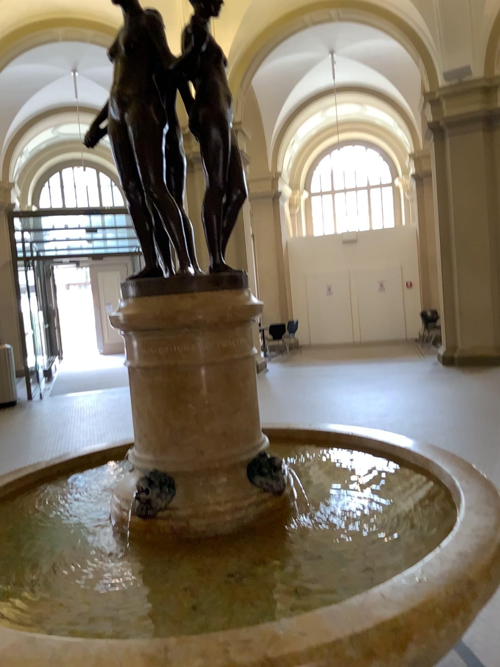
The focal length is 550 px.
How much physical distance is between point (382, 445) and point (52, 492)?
141cm

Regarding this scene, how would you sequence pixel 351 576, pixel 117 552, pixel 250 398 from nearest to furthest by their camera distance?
pixel 351 576 < pixel 117 552 < pixel 250 398

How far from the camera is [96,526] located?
1830 mm

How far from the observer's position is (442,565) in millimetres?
1297

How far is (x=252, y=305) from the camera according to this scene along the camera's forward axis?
1.87 meters

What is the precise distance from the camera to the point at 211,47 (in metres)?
1.79

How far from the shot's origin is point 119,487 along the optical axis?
1893 millimetres

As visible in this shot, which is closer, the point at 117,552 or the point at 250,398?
the point at 117,552

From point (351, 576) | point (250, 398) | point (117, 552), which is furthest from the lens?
point (250, 398)

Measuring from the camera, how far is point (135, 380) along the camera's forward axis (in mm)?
1790

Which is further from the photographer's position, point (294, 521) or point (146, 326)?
point (294, 521)

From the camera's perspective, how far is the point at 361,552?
169cm

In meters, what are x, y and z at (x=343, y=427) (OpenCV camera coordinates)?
(0.44, 0.46, 2.64)

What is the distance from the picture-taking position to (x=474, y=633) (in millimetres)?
2197

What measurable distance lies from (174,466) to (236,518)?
26 cm

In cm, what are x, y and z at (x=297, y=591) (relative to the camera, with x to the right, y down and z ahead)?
(13, 72, 154)

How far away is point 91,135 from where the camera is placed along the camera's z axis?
198 cm

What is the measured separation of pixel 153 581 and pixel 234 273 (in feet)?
3.18

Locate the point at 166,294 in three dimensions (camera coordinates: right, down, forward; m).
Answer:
(-0.26, -0.11, 1.69)

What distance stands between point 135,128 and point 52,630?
4.56 ft

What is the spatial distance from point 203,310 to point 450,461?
1.06m

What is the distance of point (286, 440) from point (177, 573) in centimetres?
108
